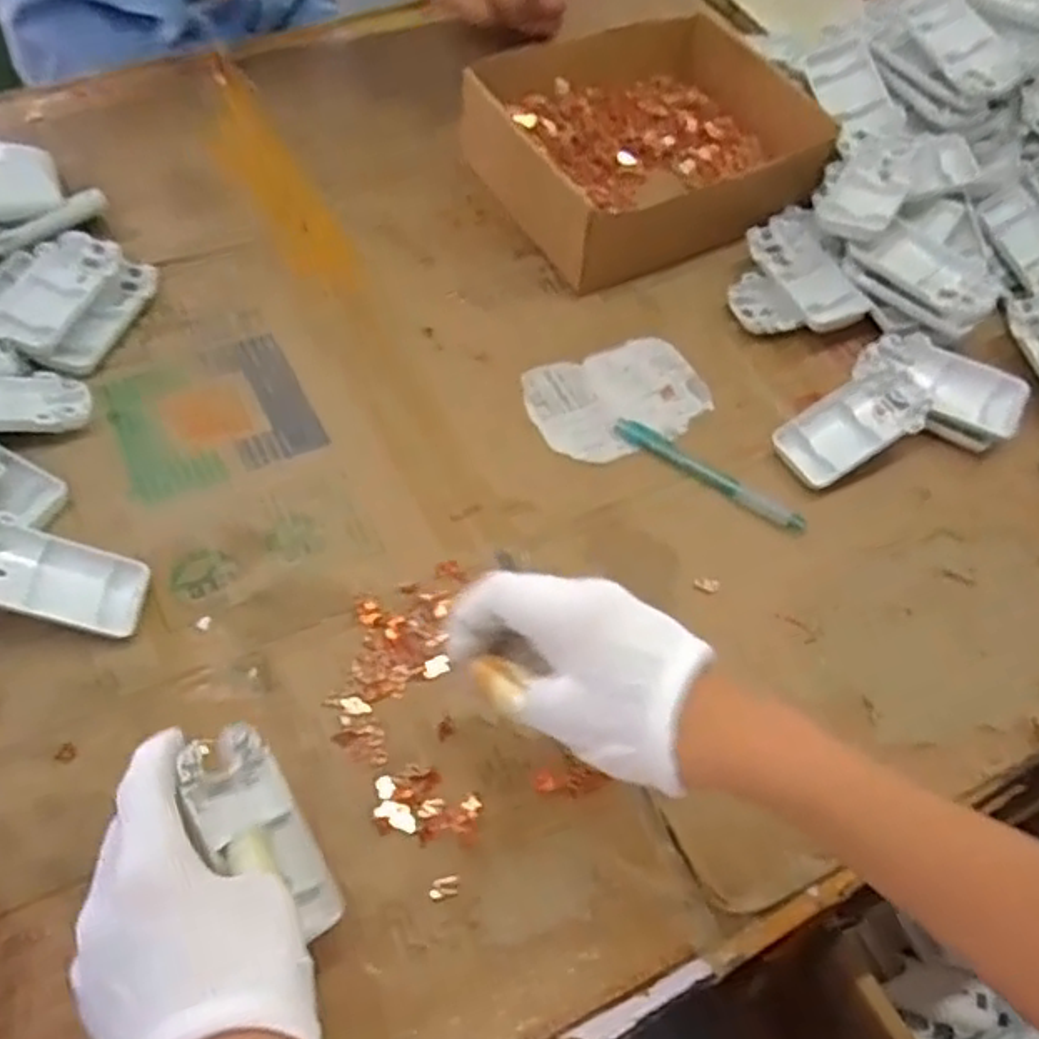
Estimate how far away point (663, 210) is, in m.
0.655
